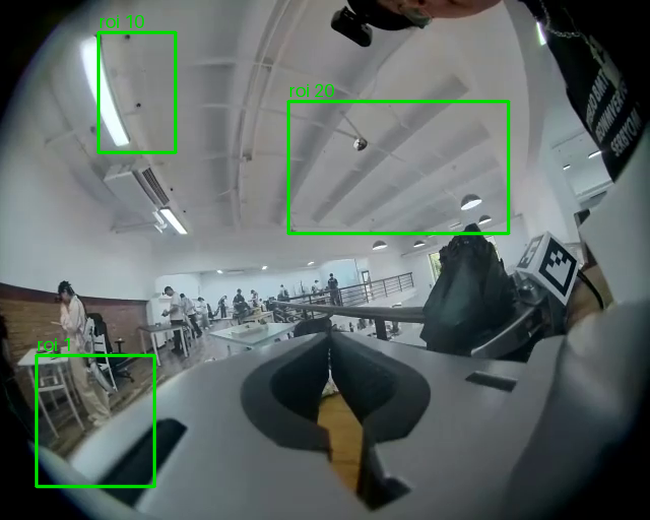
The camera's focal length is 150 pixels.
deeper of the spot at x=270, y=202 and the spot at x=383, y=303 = spot at x=383, y=303
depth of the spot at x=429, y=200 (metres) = 4.05
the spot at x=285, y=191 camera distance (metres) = 3.21
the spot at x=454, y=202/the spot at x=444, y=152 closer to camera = spot at x=444, y=152
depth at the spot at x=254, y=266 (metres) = 3.88
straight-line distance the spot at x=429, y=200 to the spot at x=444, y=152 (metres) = 1.85
